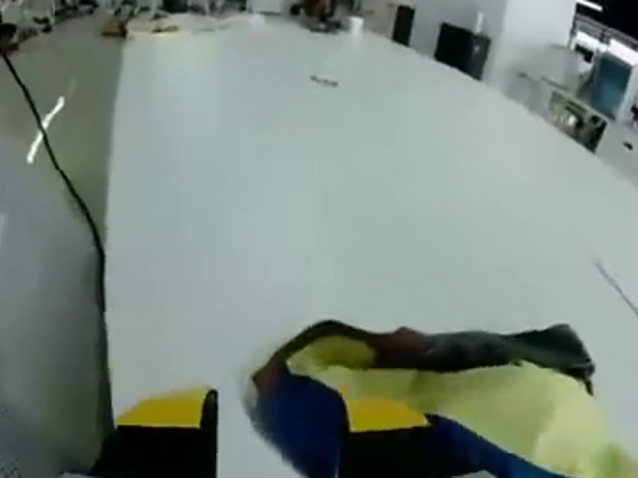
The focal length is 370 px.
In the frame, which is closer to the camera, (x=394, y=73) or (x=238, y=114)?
(x=238, y=114)

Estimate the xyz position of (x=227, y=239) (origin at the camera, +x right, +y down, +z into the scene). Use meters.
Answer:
(-0.082, 0.001, 0.330)

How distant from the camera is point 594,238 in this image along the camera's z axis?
1.535 feet

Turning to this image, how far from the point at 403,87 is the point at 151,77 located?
58.7 centimetres

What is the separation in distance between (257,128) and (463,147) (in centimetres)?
35.5

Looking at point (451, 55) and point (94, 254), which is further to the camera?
point (451, 55)

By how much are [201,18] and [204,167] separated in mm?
1158

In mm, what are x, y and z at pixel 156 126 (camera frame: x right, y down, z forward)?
(-229, -162, 484)

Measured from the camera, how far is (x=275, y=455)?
19.1cm

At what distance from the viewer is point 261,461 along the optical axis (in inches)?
7.35

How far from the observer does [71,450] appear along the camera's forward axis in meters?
0.162

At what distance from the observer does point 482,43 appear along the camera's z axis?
2.278 meters

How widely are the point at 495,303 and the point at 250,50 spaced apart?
91.8 centimetres

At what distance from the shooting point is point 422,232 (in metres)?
0.392

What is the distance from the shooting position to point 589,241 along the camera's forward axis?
0.458 metres

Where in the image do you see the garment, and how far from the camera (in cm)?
(497, 413), 17.0 cm

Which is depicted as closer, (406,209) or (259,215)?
(259,215)

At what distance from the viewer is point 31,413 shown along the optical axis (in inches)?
6.59
